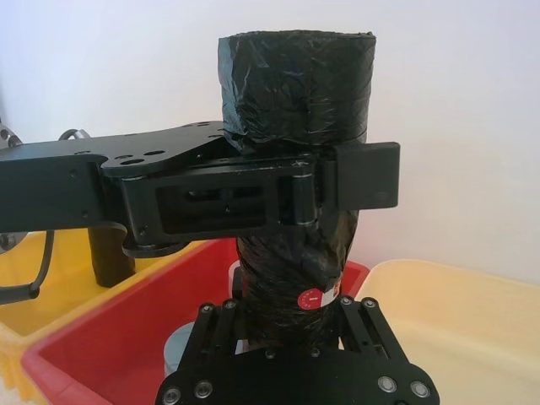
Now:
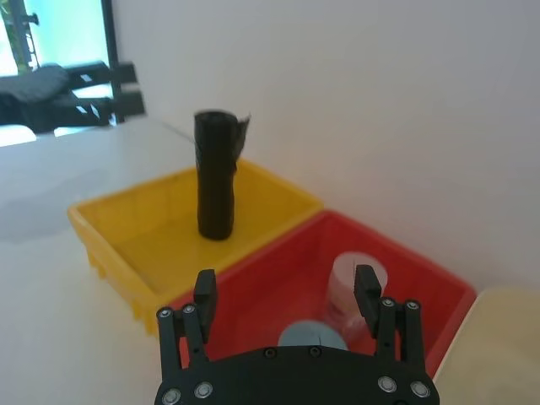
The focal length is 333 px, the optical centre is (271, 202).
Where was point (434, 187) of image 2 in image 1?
hidden
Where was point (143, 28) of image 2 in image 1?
[20, 93]
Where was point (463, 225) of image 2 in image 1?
hidden
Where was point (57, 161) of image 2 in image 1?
out of view
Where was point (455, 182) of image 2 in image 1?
hidden
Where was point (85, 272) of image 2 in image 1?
out of view
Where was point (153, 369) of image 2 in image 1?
out of view
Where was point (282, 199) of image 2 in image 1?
hidden
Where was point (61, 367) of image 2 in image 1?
out of view
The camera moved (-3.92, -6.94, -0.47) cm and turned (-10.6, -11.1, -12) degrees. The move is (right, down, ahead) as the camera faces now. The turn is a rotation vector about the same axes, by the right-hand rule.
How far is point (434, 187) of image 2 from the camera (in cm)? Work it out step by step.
Same point in image 1: hidden, so can't triangulate
Depth by eye: about 38.6 cm
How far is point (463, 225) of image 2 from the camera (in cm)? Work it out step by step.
Same point in image 1: hidden, so can't triangulate
Depth by eye: about 37.5 cm
